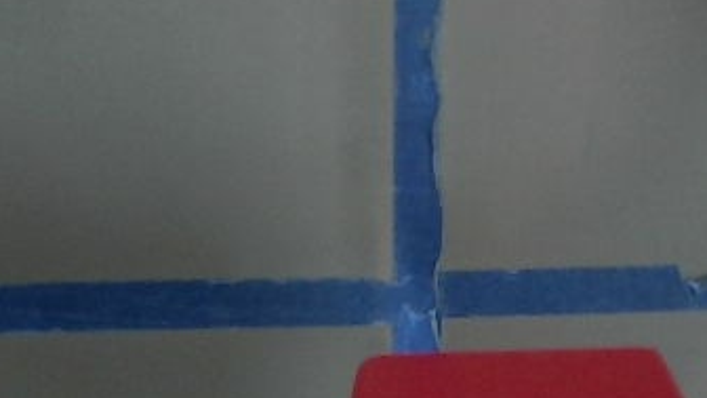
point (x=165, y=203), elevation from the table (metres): 0.000
